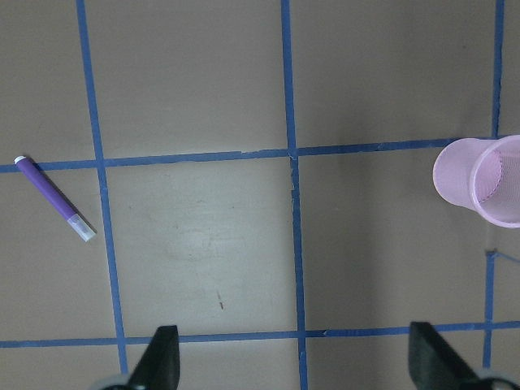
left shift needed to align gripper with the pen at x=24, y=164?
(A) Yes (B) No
(A) Yes

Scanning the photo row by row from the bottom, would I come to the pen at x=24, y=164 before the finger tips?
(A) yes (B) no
(B) no

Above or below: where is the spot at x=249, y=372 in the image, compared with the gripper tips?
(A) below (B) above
(A) below

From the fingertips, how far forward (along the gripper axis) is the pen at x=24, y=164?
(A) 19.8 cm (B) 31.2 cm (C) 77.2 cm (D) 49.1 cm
(B) 31.2 cm

